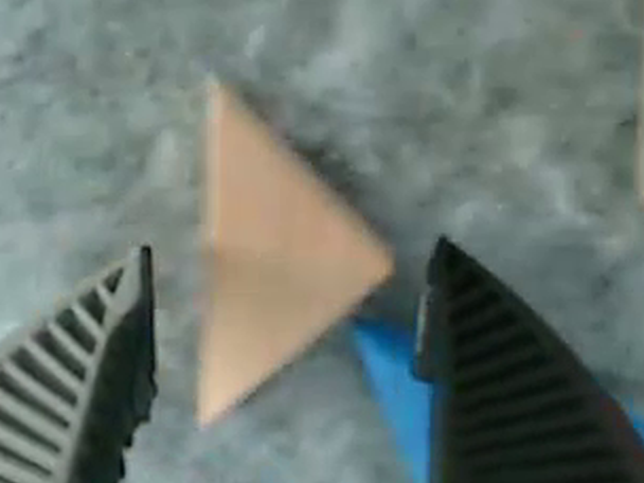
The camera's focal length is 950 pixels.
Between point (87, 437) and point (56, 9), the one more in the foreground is point (87, 437).
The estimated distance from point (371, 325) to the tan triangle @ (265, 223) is 2.4 centimeters.
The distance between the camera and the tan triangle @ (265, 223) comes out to 12.4 centimeters.
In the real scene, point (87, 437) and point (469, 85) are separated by 6.7 centimeters, point to point.
